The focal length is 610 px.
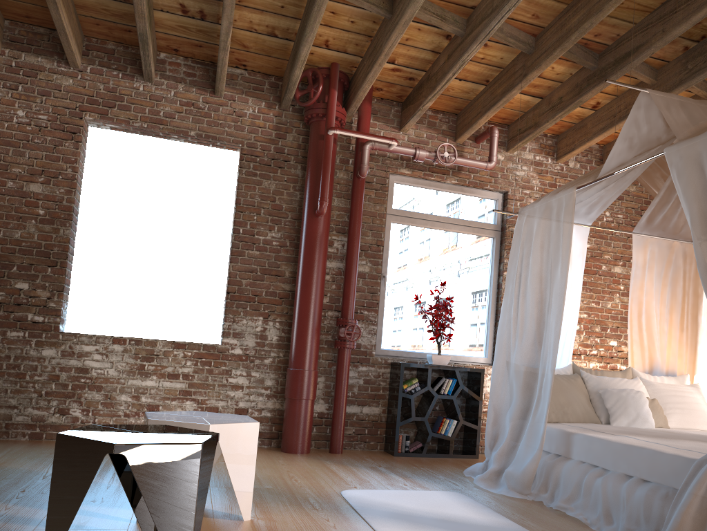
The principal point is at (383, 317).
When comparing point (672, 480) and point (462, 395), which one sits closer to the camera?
point (672, 480)

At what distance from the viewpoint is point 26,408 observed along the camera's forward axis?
4887 millimetres

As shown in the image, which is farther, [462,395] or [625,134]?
[462,395]

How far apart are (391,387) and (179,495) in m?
3.60

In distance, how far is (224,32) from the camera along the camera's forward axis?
176 inches

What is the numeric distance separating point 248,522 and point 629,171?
11.7 ft

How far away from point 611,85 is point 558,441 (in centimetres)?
328

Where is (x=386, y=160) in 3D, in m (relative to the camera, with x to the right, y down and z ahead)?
(0.02, -1.52, 5.90)

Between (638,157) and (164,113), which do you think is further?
(164,113)

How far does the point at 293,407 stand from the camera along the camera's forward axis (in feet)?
17.2

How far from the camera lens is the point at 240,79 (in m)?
5.51

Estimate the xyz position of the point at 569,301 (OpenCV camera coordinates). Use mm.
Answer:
(1514, -134, 4956)

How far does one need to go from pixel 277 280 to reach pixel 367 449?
179 cm

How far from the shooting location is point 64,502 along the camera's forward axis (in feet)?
7.17

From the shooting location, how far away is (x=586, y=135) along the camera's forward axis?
6.00 metres

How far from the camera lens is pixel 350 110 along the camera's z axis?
18.3 ft

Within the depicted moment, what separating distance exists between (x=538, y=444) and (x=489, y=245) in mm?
2775

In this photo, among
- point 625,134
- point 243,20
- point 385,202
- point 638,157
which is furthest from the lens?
point 385,202

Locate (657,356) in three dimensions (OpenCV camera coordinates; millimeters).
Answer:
(2317, 322, 5150)

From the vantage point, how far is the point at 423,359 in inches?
237

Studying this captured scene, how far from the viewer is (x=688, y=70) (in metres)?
4.78

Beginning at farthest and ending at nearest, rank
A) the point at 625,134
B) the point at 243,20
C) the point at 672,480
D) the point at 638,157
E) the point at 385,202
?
the point at 385,202 > the point at 243,20 > the point at 638,157 > the point at 625,134 > the point at 672,480

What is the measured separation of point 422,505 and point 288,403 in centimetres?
199
